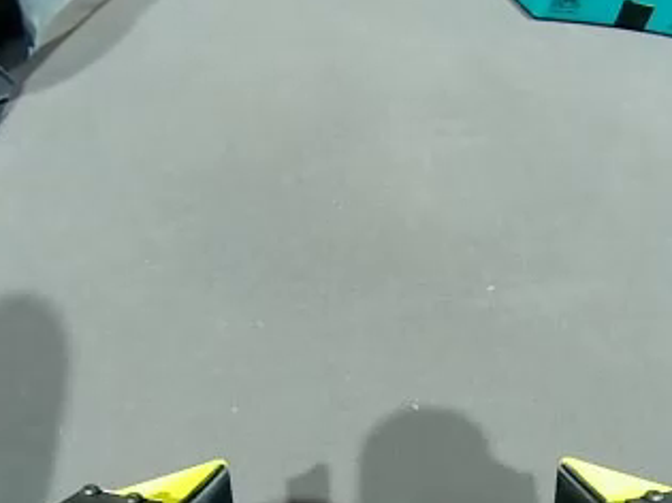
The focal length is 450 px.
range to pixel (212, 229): 0.296 m.
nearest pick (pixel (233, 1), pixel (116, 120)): Pixel (116, 120).
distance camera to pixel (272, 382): 0.240 m.
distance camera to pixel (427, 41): 0.409 m.
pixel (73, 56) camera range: 0.443 m.
